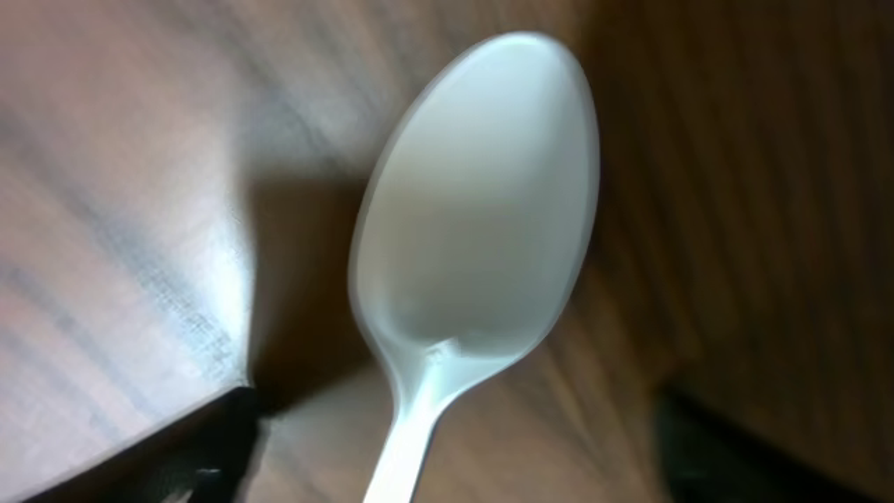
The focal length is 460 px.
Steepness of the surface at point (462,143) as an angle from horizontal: 4°
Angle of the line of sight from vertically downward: 25°
